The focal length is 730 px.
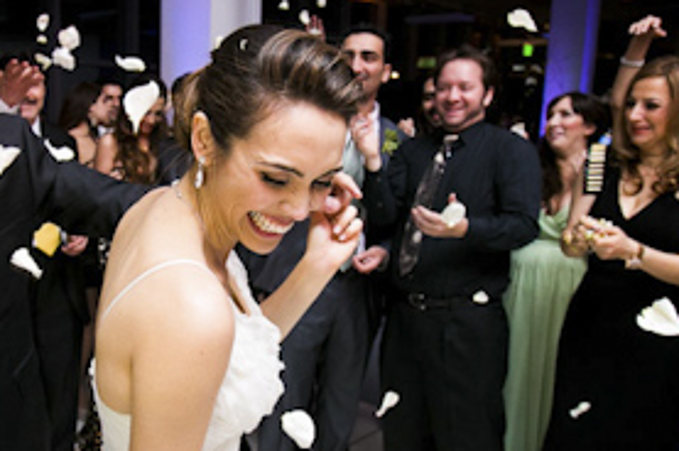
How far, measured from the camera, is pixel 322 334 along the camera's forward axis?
9.79 ft

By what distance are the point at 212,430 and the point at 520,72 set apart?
51.9 ft

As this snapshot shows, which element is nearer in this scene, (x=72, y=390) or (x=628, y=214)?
(x=628, y=214)

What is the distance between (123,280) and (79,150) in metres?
3.09

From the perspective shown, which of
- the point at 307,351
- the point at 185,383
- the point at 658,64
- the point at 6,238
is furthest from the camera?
the point at 307,351

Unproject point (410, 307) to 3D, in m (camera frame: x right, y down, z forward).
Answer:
(0.24, 0.30, 2.72)

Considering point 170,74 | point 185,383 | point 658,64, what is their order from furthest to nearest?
point 170,74 > point 658,64 > point 185,383

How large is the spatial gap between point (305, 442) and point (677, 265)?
1.21 m

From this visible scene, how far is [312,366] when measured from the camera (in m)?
3.00

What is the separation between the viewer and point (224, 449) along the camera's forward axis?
120cm

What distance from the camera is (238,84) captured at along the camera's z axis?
1122 millimetres

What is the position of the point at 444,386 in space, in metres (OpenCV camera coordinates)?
(0.35, 0.57, 2.66)

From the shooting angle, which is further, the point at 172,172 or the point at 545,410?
the point at 545,410

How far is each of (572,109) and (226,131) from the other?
2.51m

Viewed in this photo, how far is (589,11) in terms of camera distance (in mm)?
11604

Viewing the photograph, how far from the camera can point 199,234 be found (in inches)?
44.0

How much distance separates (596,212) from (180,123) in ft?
5.15

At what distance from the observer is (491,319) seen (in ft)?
8.72

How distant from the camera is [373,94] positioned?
2.92 m

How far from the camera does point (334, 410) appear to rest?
3.11 m

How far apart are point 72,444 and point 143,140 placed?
60.1 inches

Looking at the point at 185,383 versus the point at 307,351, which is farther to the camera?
the point at 307,351

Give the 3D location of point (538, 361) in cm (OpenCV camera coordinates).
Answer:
(78, 56, 314)
